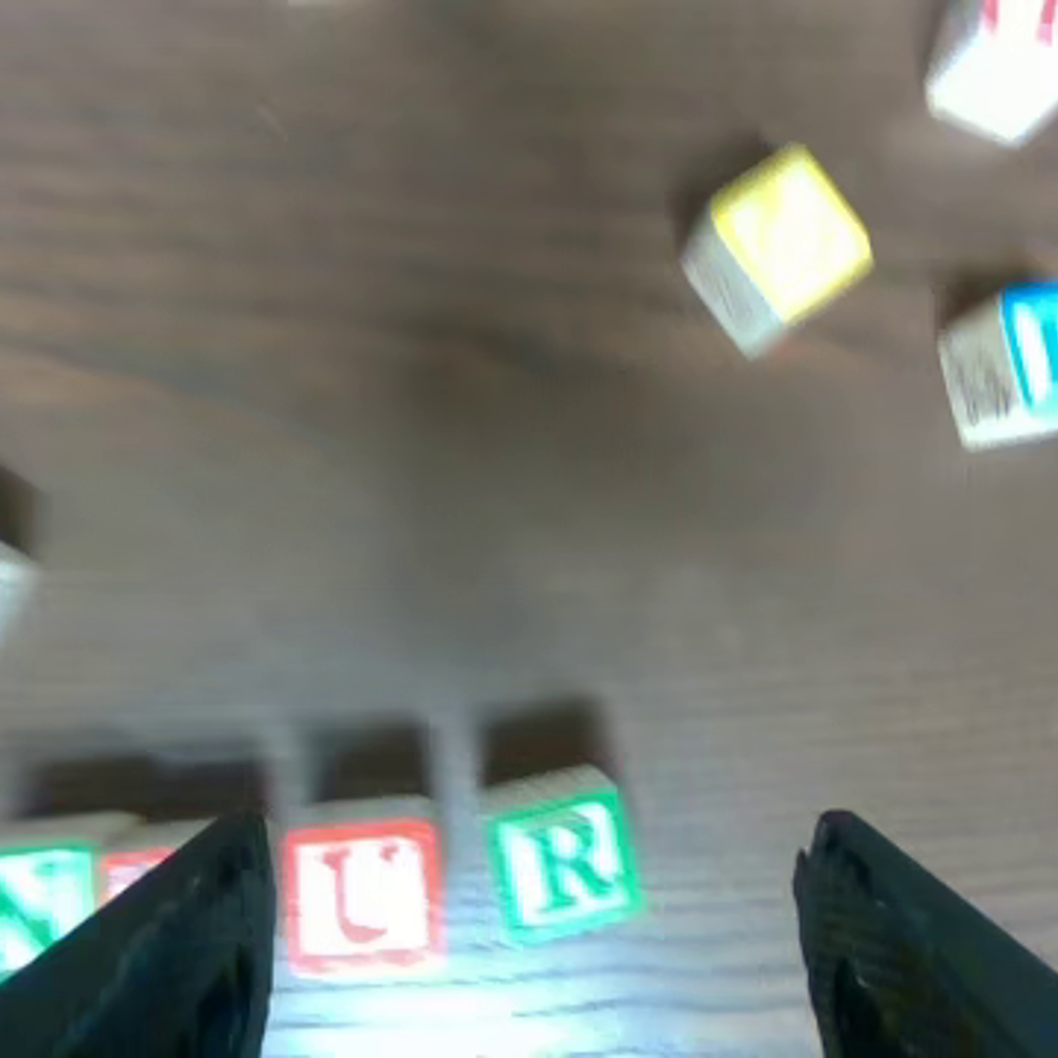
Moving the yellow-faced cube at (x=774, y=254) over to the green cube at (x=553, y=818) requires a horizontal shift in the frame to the left.
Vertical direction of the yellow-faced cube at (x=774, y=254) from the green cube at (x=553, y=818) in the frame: up
